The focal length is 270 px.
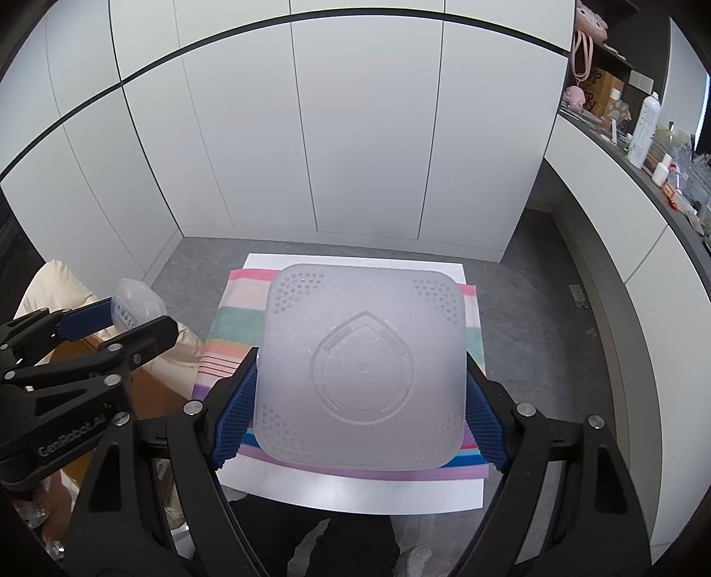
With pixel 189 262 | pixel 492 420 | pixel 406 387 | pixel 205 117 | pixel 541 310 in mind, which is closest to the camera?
pixel 492 420

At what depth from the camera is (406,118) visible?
2.611 ft

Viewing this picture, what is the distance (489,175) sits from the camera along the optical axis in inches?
35.35

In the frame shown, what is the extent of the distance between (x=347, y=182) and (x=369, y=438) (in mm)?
1051

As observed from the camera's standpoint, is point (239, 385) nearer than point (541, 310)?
Yes

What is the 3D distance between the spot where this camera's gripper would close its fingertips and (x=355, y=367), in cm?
3.3

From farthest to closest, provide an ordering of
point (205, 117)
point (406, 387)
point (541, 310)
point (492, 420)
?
point (541, 310), point (205, 117), point (406, 387), point (492, 420)

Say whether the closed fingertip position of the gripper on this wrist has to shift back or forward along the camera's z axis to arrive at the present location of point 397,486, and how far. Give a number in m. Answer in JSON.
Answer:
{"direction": "forward", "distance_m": 0.220}

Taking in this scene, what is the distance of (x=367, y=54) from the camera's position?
2.072 ft

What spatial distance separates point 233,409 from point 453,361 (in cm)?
8.1

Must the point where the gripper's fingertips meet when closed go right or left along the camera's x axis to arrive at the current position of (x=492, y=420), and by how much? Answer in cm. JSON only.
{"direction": "right", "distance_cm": 4.2}

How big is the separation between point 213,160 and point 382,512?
4.339ft

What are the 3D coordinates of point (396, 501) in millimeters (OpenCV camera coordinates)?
(63, 355, 332)

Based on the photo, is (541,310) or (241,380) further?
(541,310)

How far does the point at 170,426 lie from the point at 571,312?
1.479 m

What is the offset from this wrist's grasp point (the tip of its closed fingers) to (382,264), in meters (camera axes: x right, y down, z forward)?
(0.059, -0.077, 0.511)

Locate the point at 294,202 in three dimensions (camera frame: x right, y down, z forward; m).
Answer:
(-0.276, -0.349, 1.152)

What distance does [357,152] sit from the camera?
930mm

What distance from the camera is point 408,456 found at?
0.087 metres

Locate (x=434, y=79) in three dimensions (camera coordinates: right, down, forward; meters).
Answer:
(0.244, -0.636, 0.664)

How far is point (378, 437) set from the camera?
8.9cm

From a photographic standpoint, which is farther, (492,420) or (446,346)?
(446,346)

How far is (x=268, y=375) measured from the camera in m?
0.096

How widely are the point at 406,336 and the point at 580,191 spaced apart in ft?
2.742

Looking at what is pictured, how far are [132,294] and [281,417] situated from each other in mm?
120

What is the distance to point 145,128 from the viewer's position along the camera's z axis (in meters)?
0.859

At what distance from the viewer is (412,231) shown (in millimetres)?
1190
